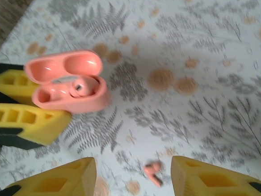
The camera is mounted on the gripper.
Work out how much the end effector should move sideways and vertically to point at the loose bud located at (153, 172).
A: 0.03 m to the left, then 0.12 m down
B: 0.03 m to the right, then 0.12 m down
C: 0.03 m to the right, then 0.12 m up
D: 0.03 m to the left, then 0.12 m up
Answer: B
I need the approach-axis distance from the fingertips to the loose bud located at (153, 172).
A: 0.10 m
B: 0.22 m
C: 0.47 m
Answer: A
